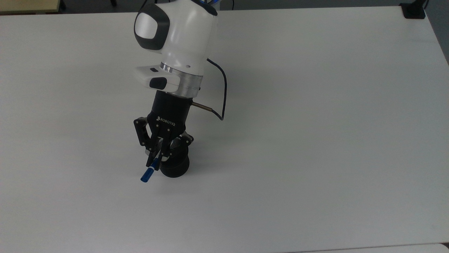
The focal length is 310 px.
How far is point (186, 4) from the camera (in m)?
0.563
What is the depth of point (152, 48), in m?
0.622
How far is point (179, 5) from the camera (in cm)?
57.2
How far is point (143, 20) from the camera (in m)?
0.608
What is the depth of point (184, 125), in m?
0.663
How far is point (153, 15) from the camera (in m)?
0.591
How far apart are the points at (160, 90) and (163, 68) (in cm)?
5.5
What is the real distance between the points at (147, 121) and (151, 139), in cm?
4.0
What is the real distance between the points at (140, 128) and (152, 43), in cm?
17.8
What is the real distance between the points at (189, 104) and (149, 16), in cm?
18.5
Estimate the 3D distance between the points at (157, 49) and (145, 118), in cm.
14.8
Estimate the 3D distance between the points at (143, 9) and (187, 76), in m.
0.164
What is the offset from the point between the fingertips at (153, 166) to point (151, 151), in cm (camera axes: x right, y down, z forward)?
-0.1, -3.5, -1.6
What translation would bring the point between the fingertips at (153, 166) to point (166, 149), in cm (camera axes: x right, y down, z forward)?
3.3, -3.9, -2.8
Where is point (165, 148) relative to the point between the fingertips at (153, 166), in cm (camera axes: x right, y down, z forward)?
3.3, -4.2, -2.8
